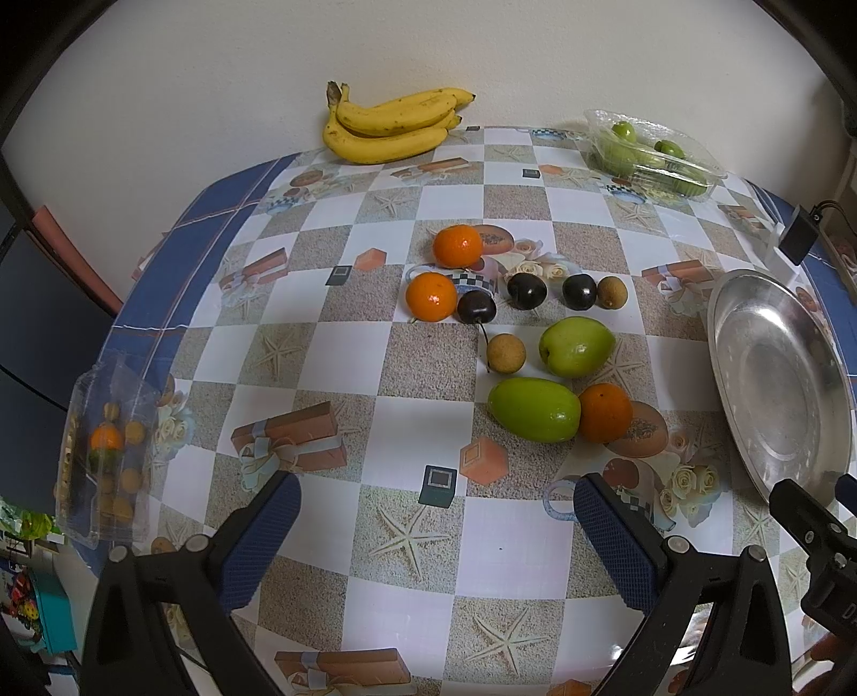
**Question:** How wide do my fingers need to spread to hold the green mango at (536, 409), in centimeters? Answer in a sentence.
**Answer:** The real width of the green mango at (536, 409) is roughly 3.5 cm.

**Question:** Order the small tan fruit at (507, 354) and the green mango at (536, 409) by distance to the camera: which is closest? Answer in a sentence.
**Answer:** Of the small tan fruit at (507, 354) and the green mango at (536, 409), the lower depth value goes to the green mango.

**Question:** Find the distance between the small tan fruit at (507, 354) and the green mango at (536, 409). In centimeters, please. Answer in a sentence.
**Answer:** Measured in 3D, the distance from the small tan fruit at (507, 354) to the green mango at (536, 409) is 4.5 cm.

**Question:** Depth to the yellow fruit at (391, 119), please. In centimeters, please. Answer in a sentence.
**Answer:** The distance from the camera to the yellow fruit at (391, 119) is 32.4 cm.

